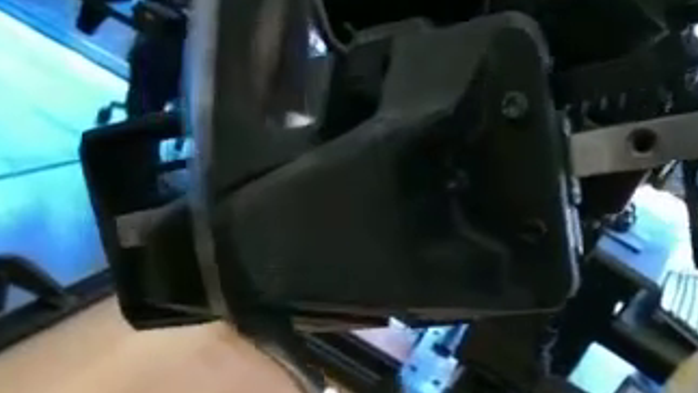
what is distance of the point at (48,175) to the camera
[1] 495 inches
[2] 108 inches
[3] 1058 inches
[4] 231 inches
[2] 108 inches

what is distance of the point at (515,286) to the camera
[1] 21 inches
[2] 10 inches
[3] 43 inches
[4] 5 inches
[4] 5 inches

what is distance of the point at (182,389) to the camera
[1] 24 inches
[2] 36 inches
[1] 24 inches

